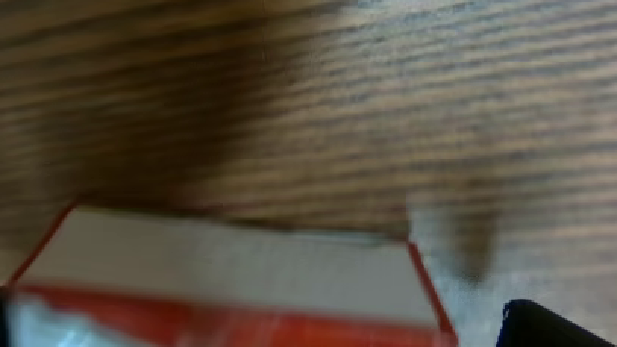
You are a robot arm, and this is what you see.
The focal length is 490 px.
I need to know if the spot at (405, 346) is closer than 50 millimetres to the camera. (yes/no)
=> No.
does the spot at (322, 179) sit further than 60 millimetres away from the lens
(yes/no)
=> Yes.
Guess how far the spot at (237, 214) is from the lens.
=> 102 millimetres.
Not the pixel distance, the real one: how far is the spot at (237, 214) from the spot at (294, 344)?
=> 32 millimetres.
In this photo, does the spot at (501, 126) lie less than 200 millimetres from the point the shot was taken from? (yes/no)
=> Yes.
